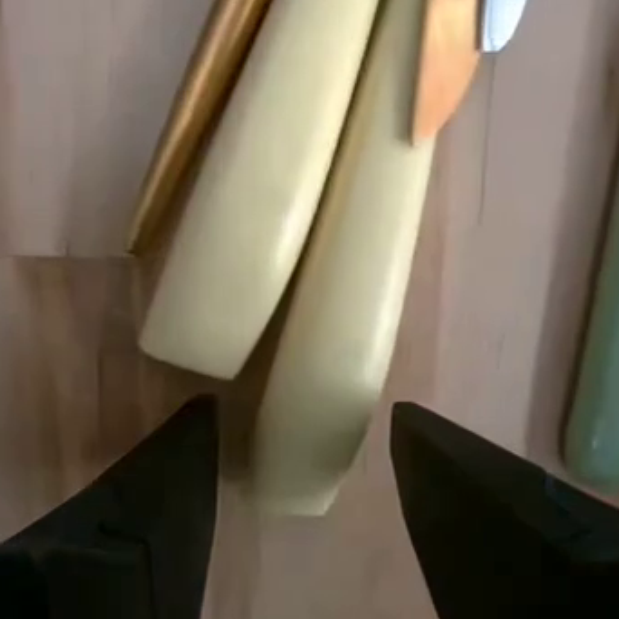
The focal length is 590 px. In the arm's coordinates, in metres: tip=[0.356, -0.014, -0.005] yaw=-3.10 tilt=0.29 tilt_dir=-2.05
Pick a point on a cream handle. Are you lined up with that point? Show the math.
Cream handle: pixel (333, 341)
Spot straight below the gripper: (319, 420)
Gap right in the picture ≈ -0.001 m
Gap up in the picture ≈ 0.017 m
Picture right, in the arm's axes = (cos(yaw), sin(yaw)) = (cos(-3.10), sin(-3.10)) = (-0.999, -0.042)
Picture up, in the arm's axes = (-sin(yaw), cos(yaw)) = (0.042, -0.999)
Move = gap right * picture right + gap up * picture up = -0.001 * (-0.999, -0.042) + 0.017 * (0.042, -0.999) = (0.002, -0.017) m
Goal = tip + move = (0.356, -0.014) + (0.002, -0.017) = (0.358, -0.031) m
Length of the move = sqrt(0.002^2 + (-0.017)^2) = 0.017 m
Lined up (within 0.02 m)? 0.017 < 0.02, so yes
